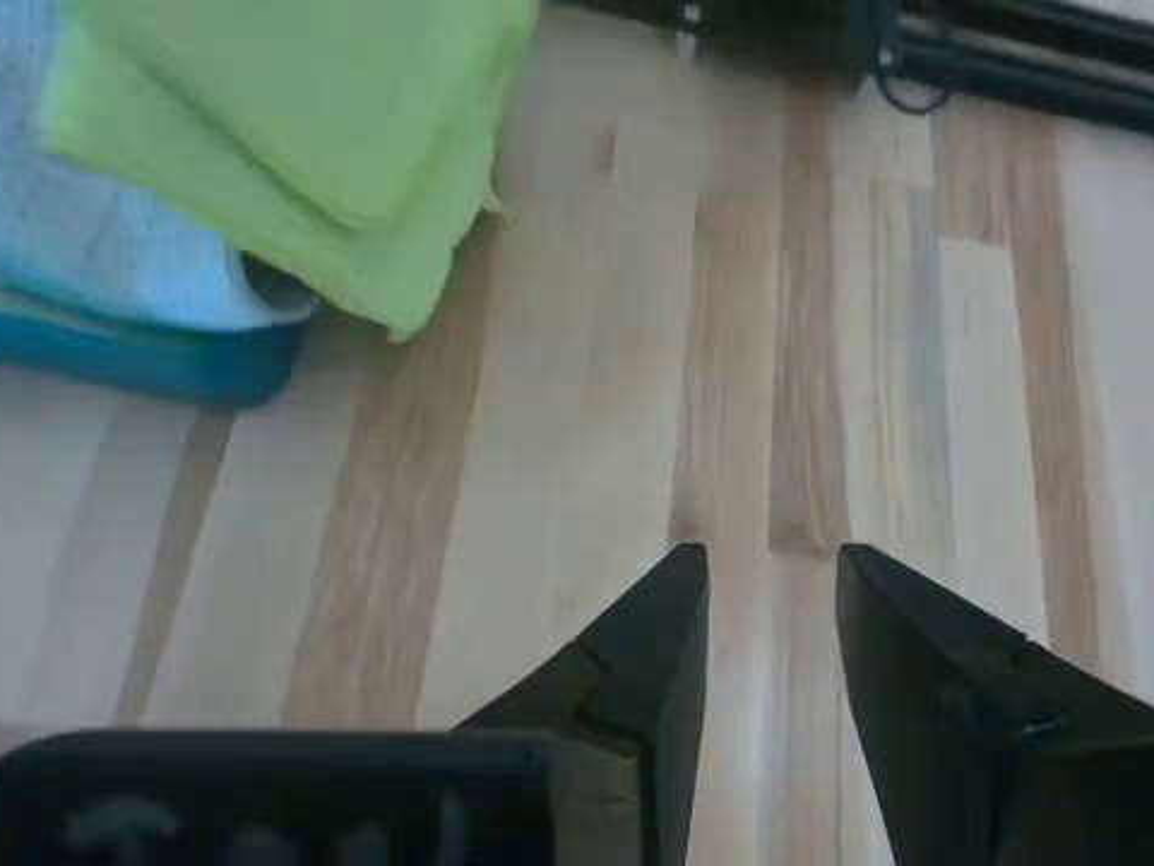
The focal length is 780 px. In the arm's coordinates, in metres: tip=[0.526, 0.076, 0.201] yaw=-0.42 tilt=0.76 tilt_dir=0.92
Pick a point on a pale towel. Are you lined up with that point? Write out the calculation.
Pale towel: pixel (34, 217)
Spot straight below the gripper: (609, 682)
Gap right in the picture ≈ -0.202 m
Gap up in the picture ≈ 0.136 m
Picture right, in the arm's axes = (cos(yaw), sin(yaw)) = (cos(-0.42), sin(-0.42)) = (0.913, -0.408)
Picture up, in the arm's axes = (-sin(yaw), cos(yaw)) = (0.408, 0.913)
Move = gap right × picture right + gap up × picture up = -0.202 × (0.913, -0.408) + 0.136 × (0.408, 0.913) = (-0.129, 0.207) m
New position = tip + move = (0.526, 0.076) + (-0.129, 0.207) = (0.397, 0.283) m
Length of the move = √((-0.129)² + 0.207²) = 0.244 m
Lined up (within 0.02 m)? 0.244 ≥ 0.02, so no
